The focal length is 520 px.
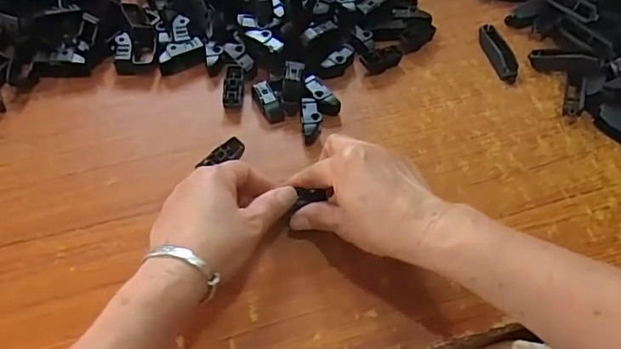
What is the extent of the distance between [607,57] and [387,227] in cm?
34.6

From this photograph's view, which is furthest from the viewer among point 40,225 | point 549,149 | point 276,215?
point 549,149

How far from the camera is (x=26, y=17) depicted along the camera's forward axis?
51.6 centimetres

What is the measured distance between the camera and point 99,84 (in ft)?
1.718

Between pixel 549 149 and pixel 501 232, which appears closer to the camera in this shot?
pixel 501 232

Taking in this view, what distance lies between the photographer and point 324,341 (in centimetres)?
39.0

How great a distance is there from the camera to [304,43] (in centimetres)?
52.8

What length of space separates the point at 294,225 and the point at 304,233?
0.067 ft

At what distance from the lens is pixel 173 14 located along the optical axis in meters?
0.550

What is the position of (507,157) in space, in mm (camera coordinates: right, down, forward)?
(186, -16, 489)

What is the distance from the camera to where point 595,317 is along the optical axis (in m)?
0.286

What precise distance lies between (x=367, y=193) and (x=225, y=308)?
0.476 feet

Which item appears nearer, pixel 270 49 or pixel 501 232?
pixel 501 232

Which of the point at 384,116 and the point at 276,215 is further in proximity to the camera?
the point at 384,116

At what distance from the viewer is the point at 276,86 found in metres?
0.512

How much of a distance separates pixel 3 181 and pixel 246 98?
23.2 centimetres

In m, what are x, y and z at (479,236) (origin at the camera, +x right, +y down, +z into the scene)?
(0.106, 0.039, 0.327)

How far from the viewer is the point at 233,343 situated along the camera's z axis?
0.386 meters

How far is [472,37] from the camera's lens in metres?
0.578

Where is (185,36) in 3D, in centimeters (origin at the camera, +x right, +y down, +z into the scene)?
(-13.1, -14.4, 54.1)

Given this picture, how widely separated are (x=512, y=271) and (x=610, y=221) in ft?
0.670

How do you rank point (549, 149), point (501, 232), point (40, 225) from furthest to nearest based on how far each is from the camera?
point (549, 149), point (40, 225), point (501, 232)

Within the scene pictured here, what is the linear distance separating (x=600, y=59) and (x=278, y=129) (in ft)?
1.116
